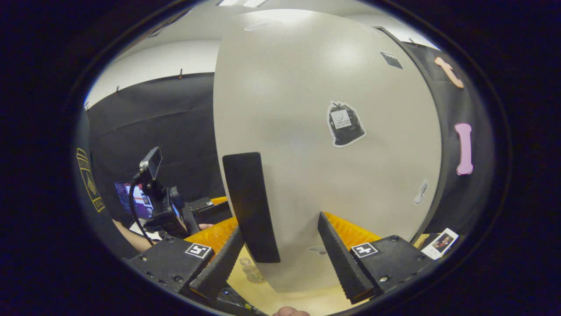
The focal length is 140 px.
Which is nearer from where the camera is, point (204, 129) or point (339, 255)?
point (339, 255)

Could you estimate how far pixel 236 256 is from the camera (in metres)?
0.084

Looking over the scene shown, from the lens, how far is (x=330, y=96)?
12.7cm

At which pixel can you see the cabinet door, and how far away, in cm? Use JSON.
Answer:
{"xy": [324, 145], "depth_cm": 13.1}

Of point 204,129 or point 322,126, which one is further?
point 204,129

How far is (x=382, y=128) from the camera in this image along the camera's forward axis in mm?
131

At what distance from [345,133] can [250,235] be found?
14.6 cm

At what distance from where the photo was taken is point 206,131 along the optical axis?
607 mm

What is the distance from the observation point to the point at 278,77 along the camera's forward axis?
0.123 m

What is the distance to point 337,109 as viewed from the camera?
0.421ft

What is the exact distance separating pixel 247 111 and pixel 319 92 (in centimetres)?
7.7

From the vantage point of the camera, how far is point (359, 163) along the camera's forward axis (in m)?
0.133

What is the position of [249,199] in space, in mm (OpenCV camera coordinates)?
(-25, 34, 105)

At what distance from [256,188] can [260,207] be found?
0.019 metres

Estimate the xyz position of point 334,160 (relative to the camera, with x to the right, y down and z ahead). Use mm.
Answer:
(54, 0, 133)

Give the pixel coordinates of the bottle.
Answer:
(252,272)

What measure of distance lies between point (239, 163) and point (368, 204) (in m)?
0.152

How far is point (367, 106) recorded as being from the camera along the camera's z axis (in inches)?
5.04
